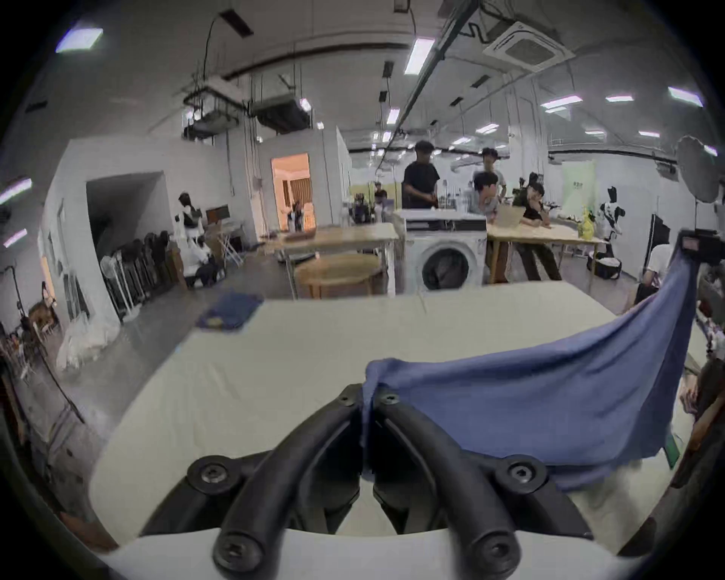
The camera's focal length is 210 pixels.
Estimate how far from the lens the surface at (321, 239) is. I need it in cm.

About 144.1 centimetres.

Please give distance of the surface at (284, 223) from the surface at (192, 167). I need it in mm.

3149 millimetres or so.

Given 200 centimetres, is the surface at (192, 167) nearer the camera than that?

No.

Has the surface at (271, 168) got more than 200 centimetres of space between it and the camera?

Yes.

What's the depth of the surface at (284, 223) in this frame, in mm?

Maybe 5975 millimetres.

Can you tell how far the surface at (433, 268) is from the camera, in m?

Its depth is about 1.414 metres.

